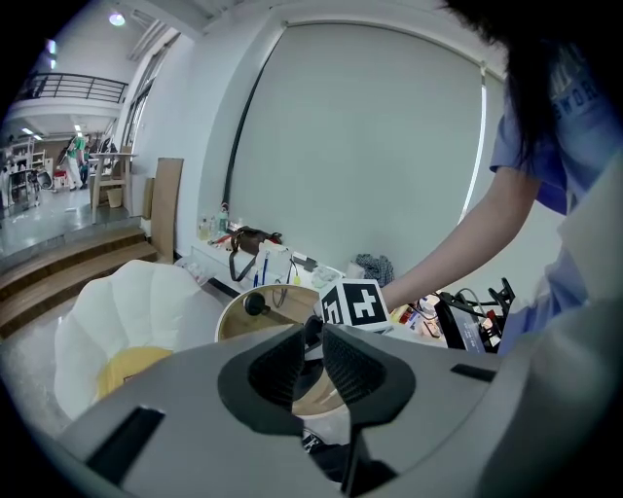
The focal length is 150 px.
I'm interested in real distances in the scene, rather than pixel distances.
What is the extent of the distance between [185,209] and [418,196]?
67.15 inches

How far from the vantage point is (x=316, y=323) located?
0.277 meters

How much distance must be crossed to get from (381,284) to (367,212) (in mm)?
437

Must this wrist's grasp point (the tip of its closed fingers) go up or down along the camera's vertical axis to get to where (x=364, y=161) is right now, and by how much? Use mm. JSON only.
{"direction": "up", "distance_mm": 583}

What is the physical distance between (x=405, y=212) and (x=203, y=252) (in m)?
1.477

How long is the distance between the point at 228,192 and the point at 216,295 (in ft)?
2.924

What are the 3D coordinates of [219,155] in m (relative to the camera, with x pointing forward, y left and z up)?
(0.895, 0.720, 0.726)

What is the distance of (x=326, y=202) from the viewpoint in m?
0.920

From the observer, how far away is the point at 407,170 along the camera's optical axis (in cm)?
72.3

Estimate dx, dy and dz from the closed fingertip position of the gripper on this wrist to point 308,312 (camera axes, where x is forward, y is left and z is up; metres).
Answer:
(0.807, 0.046, -0.358)

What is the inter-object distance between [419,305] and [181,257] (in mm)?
2028

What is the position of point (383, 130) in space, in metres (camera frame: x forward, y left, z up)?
(0.691, -0.414, 0.716)

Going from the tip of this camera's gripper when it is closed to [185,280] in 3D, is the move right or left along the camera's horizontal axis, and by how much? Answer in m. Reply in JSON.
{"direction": "left", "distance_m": 0.585}

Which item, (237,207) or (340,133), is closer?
(340,133)

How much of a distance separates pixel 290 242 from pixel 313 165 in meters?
0.559

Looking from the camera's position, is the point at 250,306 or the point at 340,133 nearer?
the point at 250,306

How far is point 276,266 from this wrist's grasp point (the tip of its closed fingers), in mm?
827

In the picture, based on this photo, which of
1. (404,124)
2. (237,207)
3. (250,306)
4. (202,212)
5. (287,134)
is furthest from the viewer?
(237,207)

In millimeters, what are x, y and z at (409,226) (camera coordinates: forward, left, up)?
(809, -587, 147)

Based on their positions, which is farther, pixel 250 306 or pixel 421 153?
pixel 421 153

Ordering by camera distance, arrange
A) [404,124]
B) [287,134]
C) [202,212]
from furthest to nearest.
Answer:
[202,212] > [287,134] > [404,124]

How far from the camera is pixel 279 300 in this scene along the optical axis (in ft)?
3.029

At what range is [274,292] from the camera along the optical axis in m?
0.914

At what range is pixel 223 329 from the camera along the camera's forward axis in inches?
17.85

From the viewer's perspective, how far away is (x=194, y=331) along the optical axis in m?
0.476

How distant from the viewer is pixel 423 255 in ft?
2.711

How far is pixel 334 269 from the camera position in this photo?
3.345 ft
